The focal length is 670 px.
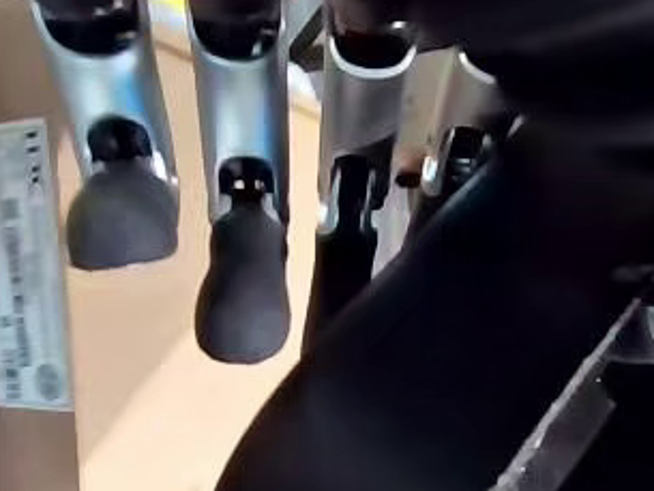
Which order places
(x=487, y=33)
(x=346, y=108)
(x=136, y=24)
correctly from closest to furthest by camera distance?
(x=487, y=33), (x=136, y=24), (x=346, y=108)

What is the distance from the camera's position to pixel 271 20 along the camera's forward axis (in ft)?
0.383

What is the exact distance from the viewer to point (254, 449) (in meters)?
0.141

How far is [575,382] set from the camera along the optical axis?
125 millimetres

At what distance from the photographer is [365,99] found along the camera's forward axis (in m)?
0.136

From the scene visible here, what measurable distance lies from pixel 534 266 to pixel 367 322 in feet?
0.120

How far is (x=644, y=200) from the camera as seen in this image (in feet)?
0.408

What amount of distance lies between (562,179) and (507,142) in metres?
0.018

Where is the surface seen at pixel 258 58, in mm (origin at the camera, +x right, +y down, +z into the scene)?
(-12, -31, 122)

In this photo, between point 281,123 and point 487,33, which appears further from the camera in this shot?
point 281,123

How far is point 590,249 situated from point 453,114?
0.061m

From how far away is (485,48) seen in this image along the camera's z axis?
7.5 centimetres

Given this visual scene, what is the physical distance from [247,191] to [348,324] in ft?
0.120

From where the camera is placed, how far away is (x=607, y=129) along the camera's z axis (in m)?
0.076

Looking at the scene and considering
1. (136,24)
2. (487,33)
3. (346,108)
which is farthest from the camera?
(346,108)

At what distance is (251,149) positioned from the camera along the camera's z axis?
0.435ft

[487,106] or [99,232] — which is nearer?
[99,232]

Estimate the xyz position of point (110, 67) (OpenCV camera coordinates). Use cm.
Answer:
(-3.4, -2.7, 11.3)

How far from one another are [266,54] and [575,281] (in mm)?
72

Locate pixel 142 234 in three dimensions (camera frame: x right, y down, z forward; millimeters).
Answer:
(-34, -2, 123)

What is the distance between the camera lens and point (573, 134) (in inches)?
3.14

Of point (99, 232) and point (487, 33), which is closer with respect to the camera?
point (487, 33)

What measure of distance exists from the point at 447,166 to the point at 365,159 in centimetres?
2.5
